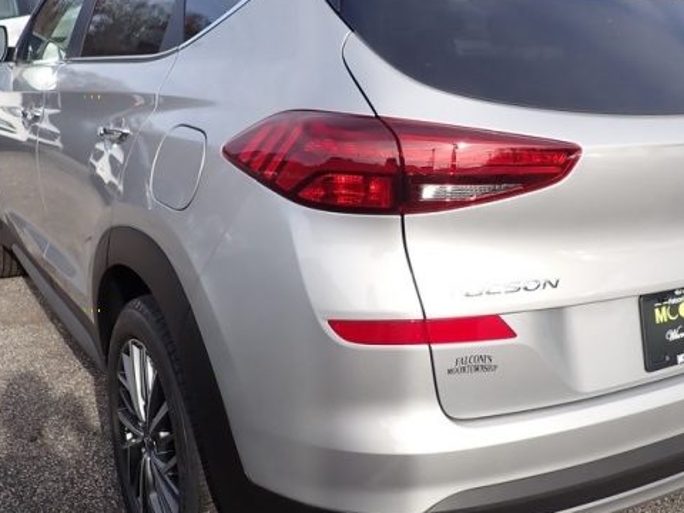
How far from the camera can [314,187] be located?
64.8 inches

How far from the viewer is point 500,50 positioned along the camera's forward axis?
179 cm

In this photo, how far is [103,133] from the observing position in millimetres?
2527

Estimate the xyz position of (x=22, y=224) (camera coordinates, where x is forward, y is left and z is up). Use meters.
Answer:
(3.73, 1.43, 0.15)

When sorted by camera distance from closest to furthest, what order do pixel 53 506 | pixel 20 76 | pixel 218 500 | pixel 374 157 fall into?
pixel 374 157
pixel 218 500
pixel 53 506
pixel 20 76

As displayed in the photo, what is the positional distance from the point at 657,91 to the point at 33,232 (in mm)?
2642

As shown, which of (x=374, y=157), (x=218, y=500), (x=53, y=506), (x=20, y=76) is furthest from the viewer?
(x=20, y=76)

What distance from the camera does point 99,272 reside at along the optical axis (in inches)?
101

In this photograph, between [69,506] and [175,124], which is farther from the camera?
[69,506]

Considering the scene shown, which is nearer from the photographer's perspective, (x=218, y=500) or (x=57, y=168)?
(x=218, y=500)

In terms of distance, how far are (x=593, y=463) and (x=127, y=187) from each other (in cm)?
142

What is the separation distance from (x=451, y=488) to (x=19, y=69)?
2.89 m

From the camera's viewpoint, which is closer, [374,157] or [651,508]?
[374,157]

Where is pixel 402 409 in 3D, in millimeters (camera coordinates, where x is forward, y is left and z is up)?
(1636, -121, -304)

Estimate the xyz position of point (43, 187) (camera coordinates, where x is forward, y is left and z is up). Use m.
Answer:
(3.19, 1.15, 0.27)

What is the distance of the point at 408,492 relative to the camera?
5.44 feet

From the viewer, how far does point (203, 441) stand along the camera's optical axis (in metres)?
1.95

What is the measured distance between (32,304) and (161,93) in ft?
8.41

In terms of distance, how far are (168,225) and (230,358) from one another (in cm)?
42

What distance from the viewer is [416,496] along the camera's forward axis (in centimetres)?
166

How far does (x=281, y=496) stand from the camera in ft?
5.84

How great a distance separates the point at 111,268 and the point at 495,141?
133cm

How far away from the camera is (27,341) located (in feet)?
12.9
